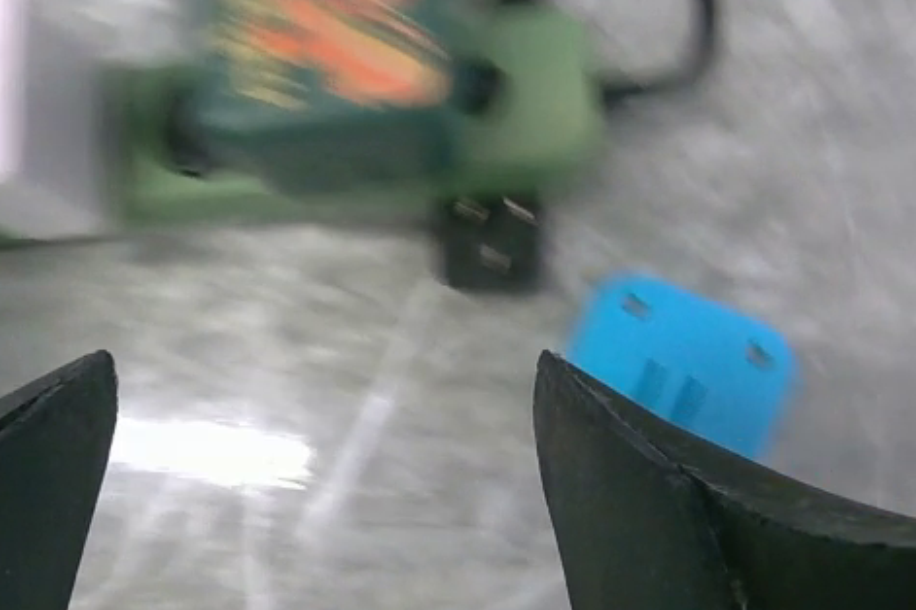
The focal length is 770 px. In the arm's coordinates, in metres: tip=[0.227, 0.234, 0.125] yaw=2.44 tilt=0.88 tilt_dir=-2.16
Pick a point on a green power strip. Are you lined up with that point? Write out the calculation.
Green power strip: at (537, 131)
Where the gripper would land if lowered straight down: (382, 335)
Error right in the image ~ 0.048 m
Error up in the image ~ 0.060 m
Image right, in the arm's axes = (cos(yaw), sin(yaw)) = (cos(2.44), sin(2.44)) = (-0.764, 0.645)
Image up, in the arm's axes = (-sin(yaw), cos(yaw)) = (-0.645, -0.764)
Move = error right * image right + error up * image up = 0.048 * (-0.764, 0.645) + 0.060 * (-0.645, -0.764) = (-0.075, -0.015) m
New position = tip + move = (0.227, 0.234) + (-0.075, -0.015) = (0.152, 0.219) m
Length of the move = sqrt((-0.075)**2 + (-0.015)**2) = 0.076 m
Lined up (within 0.02 m)? 0.076 >= 0.02, so no
